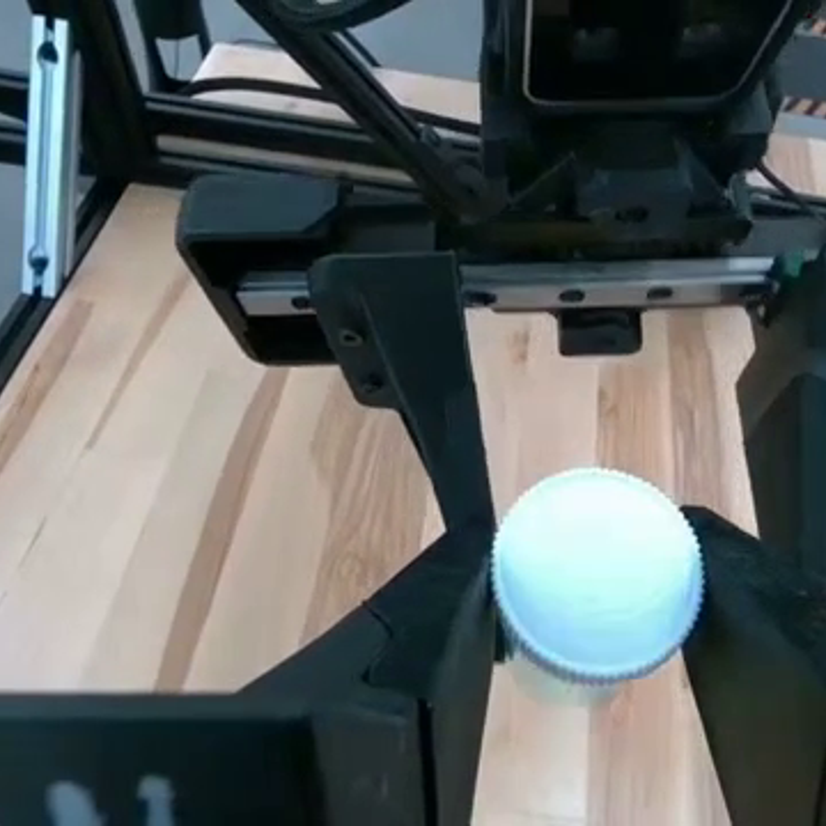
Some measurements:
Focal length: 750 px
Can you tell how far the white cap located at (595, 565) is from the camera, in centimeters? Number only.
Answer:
9.2
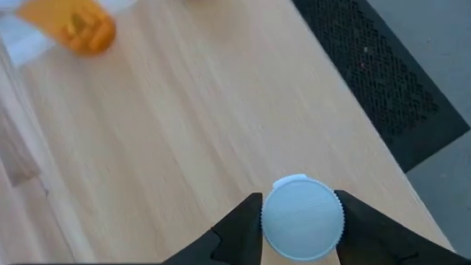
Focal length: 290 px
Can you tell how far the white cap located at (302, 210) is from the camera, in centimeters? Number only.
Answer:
9.2
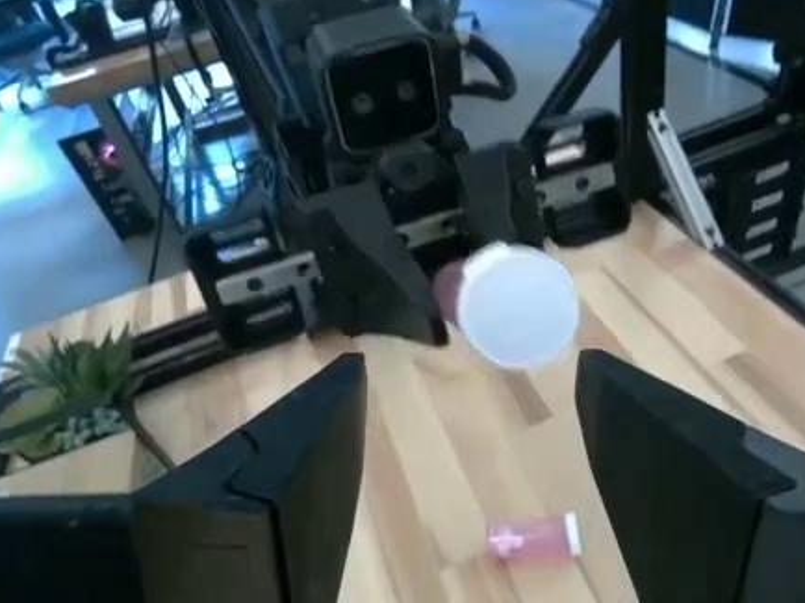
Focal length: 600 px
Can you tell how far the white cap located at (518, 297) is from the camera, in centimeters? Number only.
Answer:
12.7
